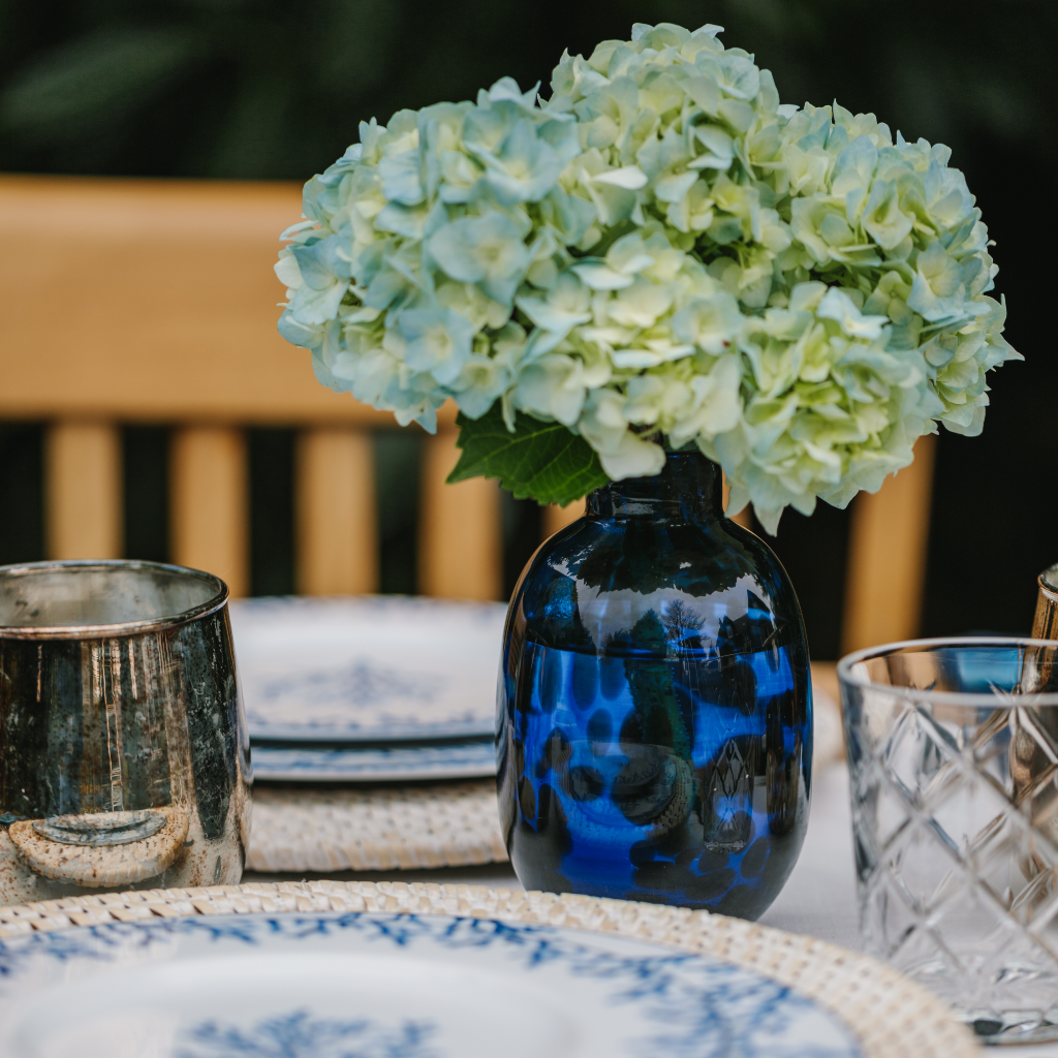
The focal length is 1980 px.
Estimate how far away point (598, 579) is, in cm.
81.3
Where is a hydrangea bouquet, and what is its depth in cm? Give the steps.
Pixel: (652, 278)
Endpoints: (287, 247), (1001, 310)
Span in the image = √((1001 - 287)² + (310 - 247)²) = 717 px
Real span ≈ 27.3 cm
Depth = focal length · real span / span in the image = 1980 · 27.3 / 717 = 75.4 cm
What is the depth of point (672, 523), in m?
0.825
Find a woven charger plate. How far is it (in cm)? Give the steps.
Pixel: (376, 828)
Endpoints: (251, 832), (498, 823)
Span in the image = √((498 - 251)² + (832 - 823)²) = 247 px
Real span ≈ 11.6 cm
Depth = focal length · real span / span in the image = 1980 · 11.6 / 247 = 93.0 cm
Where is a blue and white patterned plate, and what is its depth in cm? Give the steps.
Pixel: (367, 667)
Endpoints: (238, 665), (496, 667)
Span in the image = √((496 - 238)² + (667 - 665)²) = 258 px
Real span ≈ 15.5 cm
Depth = focal length · real span / span in the image = 1980 · 15.5 / 258 = 119.0 cm
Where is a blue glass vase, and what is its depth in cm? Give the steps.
Pixel: (656, 705)
Endpoints: (659, 901), (668, 454)
Span in the image = √((668 - 659)² + (901 - 454)²) = 447 px
Real span ≈ 18.3 cm
Depth = focal length · real span / span in the image = 1980 · 18.3 / 447 = 81.1 cm
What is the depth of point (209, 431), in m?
1.603
